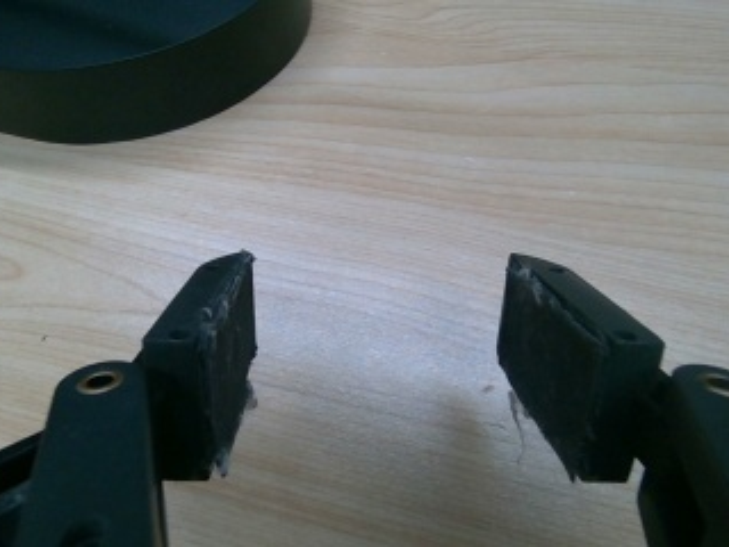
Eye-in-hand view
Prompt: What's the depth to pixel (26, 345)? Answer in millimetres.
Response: 127 mm

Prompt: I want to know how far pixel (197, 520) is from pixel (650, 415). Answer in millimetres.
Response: 91 mm

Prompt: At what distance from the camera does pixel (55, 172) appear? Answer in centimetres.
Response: 15.9 cm

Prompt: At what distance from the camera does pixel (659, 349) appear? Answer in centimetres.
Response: 6.9 cm

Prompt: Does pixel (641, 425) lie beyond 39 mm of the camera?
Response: Yes

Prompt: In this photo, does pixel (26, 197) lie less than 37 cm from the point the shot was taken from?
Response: Yes

